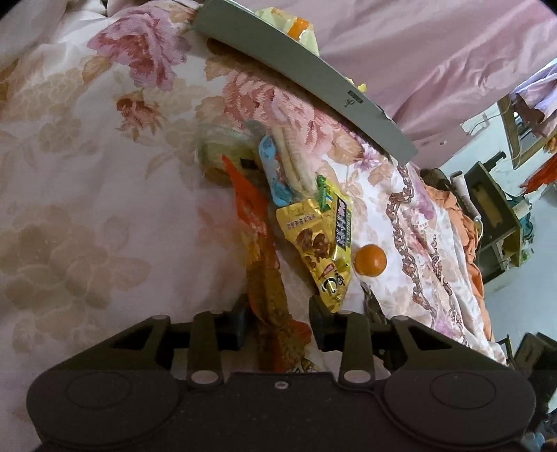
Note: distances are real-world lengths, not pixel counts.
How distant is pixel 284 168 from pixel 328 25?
0.430 metres

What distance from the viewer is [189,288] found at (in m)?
0.133

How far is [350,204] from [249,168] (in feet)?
0.556

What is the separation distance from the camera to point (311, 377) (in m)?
0.060

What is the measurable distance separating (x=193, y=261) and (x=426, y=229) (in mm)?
442

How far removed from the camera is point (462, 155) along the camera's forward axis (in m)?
0.899

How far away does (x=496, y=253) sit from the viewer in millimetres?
1038

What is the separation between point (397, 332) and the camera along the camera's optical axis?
3.24 inches

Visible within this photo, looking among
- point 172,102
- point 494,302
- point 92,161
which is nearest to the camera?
point 92,161

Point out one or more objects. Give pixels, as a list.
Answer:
- orange packet (268, 289)

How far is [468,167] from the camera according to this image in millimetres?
975

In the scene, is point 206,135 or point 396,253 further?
point 396,253

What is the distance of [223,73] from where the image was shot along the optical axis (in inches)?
8.26

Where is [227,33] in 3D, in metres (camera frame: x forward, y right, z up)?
(0.163, -0.045, 0.174)

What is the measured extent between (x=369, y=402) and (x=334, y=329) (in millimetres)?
50

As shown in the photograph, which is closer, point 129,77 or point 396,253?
point 129,77

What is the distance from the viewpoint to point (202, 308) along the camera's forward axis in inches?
5.22

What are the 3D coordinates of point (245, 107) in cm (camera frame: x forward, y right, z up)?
(23.3, -3.5, 13.2)
